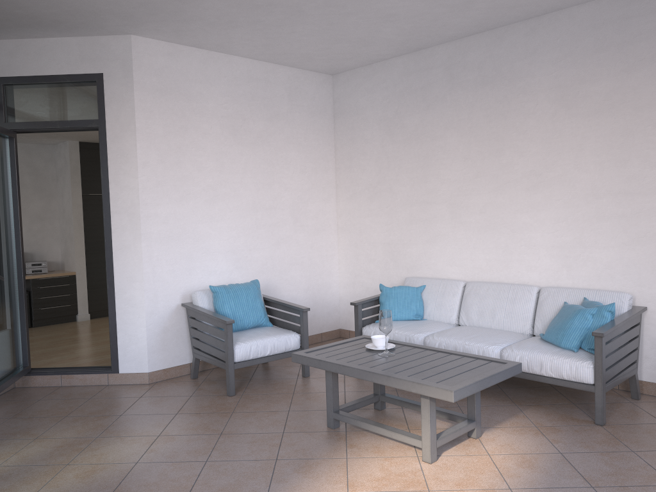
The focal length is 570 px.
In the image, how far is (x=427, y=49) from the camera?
5.30m

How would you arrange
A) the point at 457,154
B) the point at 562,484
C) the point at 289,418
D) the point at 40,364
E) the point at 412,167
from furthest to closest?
the point at 40,364 → the point at 412,167 → the point at 457,154 → the point at 289,418 → the point at 562,484

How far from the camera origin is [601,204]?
426 cm

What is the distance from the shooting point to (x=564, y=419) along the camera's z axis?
369 centimetres

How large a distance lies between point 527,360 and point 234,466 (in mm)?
2068

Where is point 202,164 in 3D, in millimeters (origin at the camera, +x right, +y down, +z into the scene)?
(-1134, -730, 5118)

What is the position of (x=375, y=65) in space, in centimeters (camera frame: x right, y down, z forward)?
(48, -184, 577)

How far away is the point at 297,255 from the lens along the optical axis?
19.4 feet

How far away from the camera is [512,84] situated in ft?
15.5

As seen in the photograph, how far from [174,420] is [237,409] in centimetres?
44

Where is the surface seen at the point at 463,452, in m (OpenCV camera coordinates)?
(0.77, 1.18, 3.24)

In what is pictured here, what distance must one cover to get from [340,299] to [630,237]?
3.09m

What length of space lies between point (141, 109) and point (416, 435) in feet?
11.0

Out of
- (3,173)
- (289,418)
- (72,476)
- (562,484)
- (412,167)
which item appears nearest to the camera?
(562,484)

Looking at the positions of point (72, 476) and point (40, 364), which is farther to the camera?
point (40, 364)

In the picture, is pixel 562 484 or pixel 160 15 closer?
pixel 562 484

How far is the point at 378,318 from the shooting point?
17.3 feet

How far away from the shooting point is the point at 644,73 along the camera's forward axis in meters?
4.00

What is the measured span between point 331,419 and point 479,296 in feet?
5.96

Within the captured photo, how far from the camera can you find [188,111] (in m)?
5.01

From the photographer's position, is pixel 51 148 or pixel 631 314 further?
pixel 51 148

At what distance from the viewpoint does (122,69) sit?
15.3 ft

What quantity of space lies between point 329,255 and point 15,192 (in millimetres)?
3071
